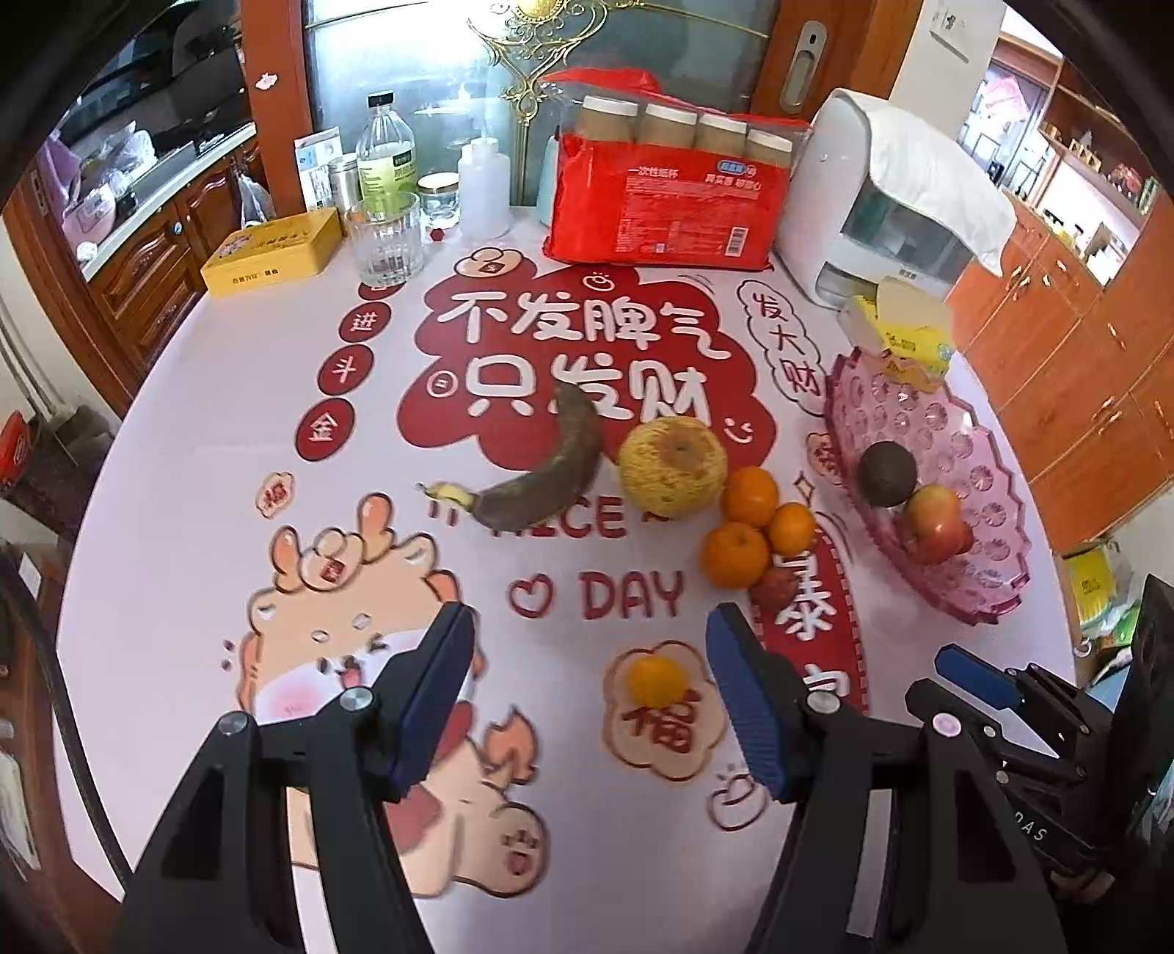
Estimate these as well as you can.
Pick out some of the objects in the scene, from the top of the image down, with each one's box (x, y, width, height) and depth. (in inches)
- red paper cup package: [544, 70, 263, 200], 14.5 in
- white plastic bottle: [356, 92, 60, 119], 14.8 in
- white plastic bottle: [459, 137, 52, 104], 15.9 in
- clear drinking glass: [347, 191, 76, 97], 15.2 in
- yellow cardboard box: [201, 208, 141, 88], 15.2 in
- yellow cardboard box: [839, 278, 116, 114], 16.1 in
- dark brown banana: [421, 382, 181, 150], 11.4 in
- yellow pear: [618, 416, 109, 103], 10.8 in
- dark green avocado: [855, 441, 62, 66], 12.0 in
- orange fruit: [721, 466, 58, 62], 11.6 in
- red apple: [897, 484, 73, 81], 11.2 in
- orange fruit: [766, 502, 50, 56], 11.4 in
- orange fruit: [699, 522, 71, 67], 10.8 in
- red apple: [748, 565, 51, 54], 10.9 in

